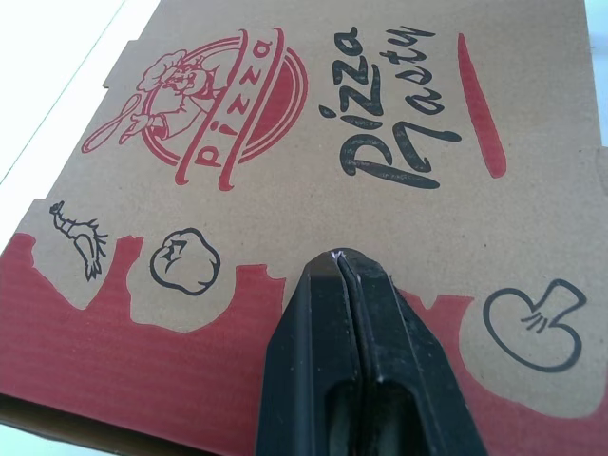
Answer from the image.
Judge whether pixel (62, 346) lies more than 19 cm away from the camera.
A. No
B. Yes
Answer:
A. No
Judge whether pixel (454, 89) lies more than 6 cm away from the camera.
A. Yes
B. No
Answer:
A. Yes
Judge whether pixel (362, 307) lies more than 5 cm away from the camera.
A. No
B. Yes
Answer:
B. Yes
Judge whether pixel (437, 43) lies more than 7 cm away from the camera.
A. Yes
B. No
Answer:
A. Yes
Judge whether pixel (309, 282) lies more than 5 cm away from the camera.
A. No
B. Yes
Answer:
B. Yes
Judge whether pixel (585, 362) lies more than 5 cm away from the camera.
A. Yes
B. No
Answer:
A. Yes
